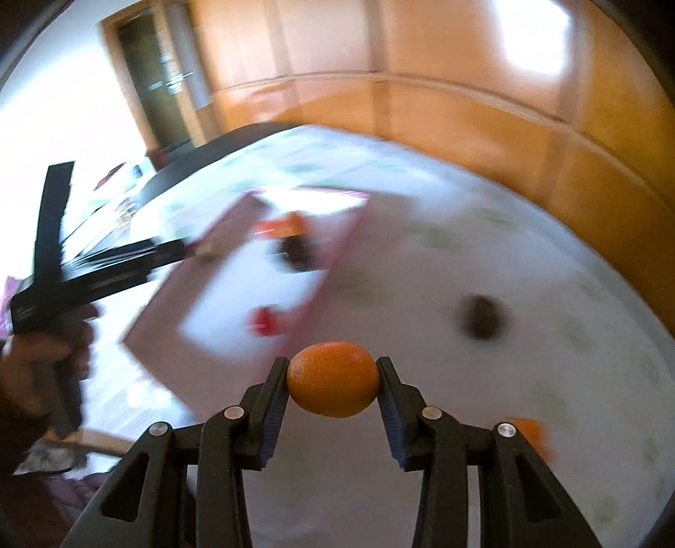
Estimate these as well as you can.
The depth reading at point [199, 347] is 237 millimeters.
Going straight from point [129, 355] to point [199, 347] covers 100 millimeters.
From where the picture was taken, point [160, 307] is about 266 millimeters away.
